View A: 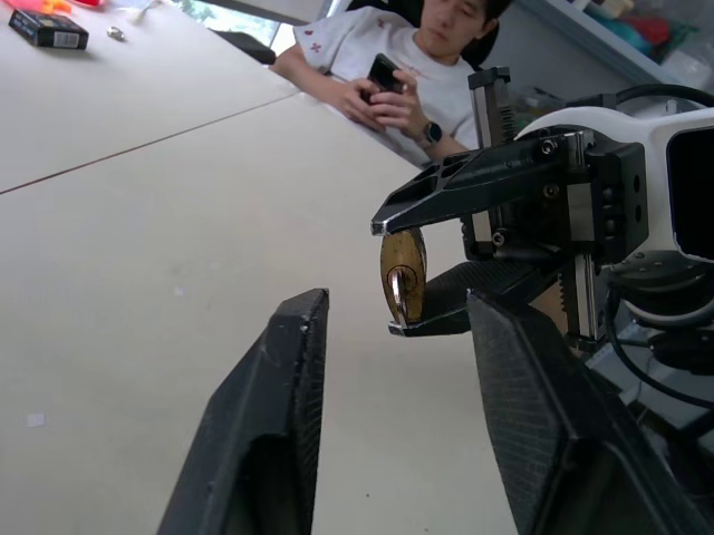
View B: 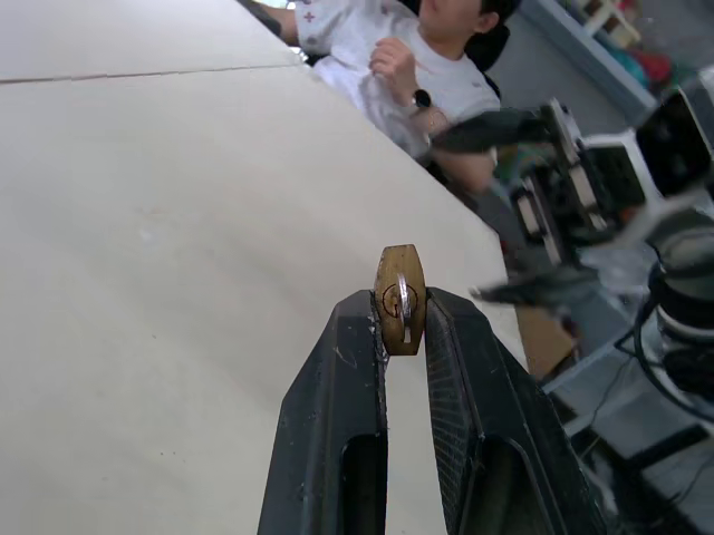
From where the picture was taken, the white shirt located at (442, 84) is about 96.3 cm away.
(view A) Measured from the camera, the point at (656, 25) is 107.3 cm away.
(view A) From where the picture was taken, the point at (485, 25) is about 94.8 cm away.
